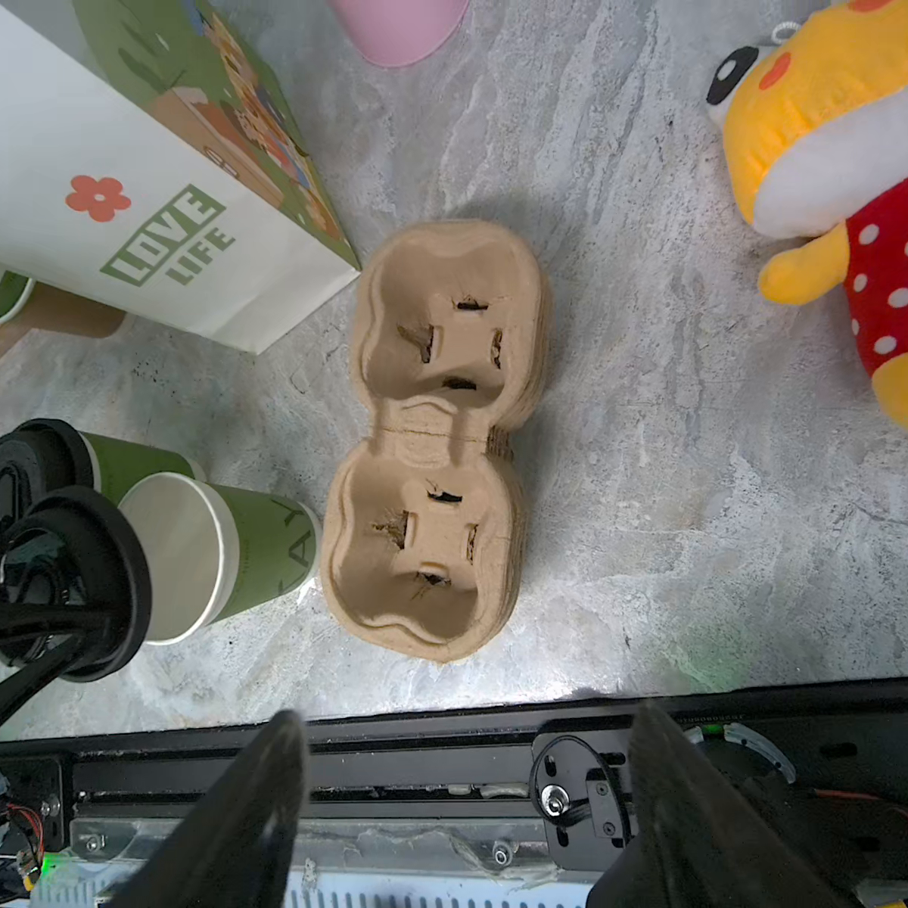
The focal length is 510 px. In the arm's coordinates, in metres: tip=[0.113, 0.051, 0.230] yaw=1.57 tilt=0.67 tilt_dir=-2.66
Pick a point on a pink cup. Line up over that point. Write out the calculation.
Pink cup: at (416, 35)
Where the gripper would land: (588, 579)
Error right in the picture ≈ -0.109 m
Error up in the picture ≈ 0.354 m
Picture right, in the arm's axes = (cos(yaw), sin(yaw)) = (cos(1.57), sin(1.57)) = (0.001, 1.000)
Picture up, in the arm's axes = (-sin(yaw), cos(yaw)) = (-1.000, 0.001)
Move = error right × picture right + error up × picture up = -0.109 × (0.001, 1.000) + 0.354 × (-1.000, 0.001) = (-0.354, -0.109) m
Goal = tip + move = (0.113, 0.051) + (-0.354, -0.109) = (-0.241, -0.058) m
Length of the move = √((-0.354)² + (-0.109)²) = 0.370 m
Lined up before moving (within 0.02 m)? 0.370 ≥ 0.02, so no
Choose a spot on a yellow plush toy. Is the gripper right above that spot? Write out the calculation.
Yellow plush toy: at (860, 115)
Where the gripper would land: (588, 579)
Error right in the picture ≈ 0.125 m
Error up in the picture ≈ 0.193 m
Picture right, in the arm's axes = (cos(yaw), sin(yaw)) = (cos(1.57), sin(1.57)) = (0.001, 1.000)
Picture up, in the arm's axes = (-sin(yaw), cos(yaw)) = (-1.000, 0.001)
Move = error right × picture right + error up × picture up = 0.125 × (0.001, 1.000) + 0.193 × (-1.000, 0.001) = (-0.193, 0.125) m
Goal = tip + move = (0.113, 0.051) + (-0.193, 0.125) = (-0.080, 0.176) m
Length of the move = √((-0.193)² + 0.125²) = 0.230 m
Lined up (within 0.02 m)? 0.230 ≥ 0.02, so no
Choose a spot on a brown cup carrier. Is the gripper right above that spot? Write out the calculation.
Brown cup carrier: at (452, 323)
Where the gripper would land: (588, 579)
Error right in the picture ≈ -0.073 m
Error up in the picture ≈ 0.144 m
Picture right, in the arm's axes = (cos(yaw), sin(yaw)) = (cos(1.57), sin(1.57)) = (0.001, 1.000)
Picture up, in the arm's axes = (-sin(yaw), cos(yaw)) = (-1.000, 0.001)
Move = error right × picture right + error up × picture up = -0.073 × (0.001, 1.000) + 0.144 × (-1.000, 0.001) = (-0.144, -0.073) m
Goal = tip + move = (0.113, 0.051) + (-0.144, -0.073) = (-0.031, -0.022) m
Length of the move = √((-0.144)² + (-0.073)²) = 0.161 m
Lined up (within 0.02 m)? 0.161 ≥ 0.02, so no
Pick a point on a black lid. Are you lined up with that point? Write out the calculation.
Black lid: at (38, 458)
Where the gripper would land: (588, 579)
Error right in the picture ≈ -0.306 m
Error up in the picture ≈ 0.067 m
Picture right, in the arm's axes = (cos(yaw), sin(yaw)) = (cos(1.57), sin(1.57)) = (0.001, 1.000)
Picture up, in the arm's axes = (-sin(yaw), cos(yaw)) = (-1.000, 0.001)
Move = error right × picture right + error up × picture up = -0.306 × (0.001, 1.000) + 0.067 × (-1.000, 0.001) = (-0.067, -0.306) m
Goal = tip + move = (0.113, 0.051) + (-0.067, -0.306) = (0.046, -0.255) m
Length of the move = √((-0.067)² + (-0.306)²) = 0.313 m
Lined up (within 0.02 m)? 0.313 ≥ 0.02, so no
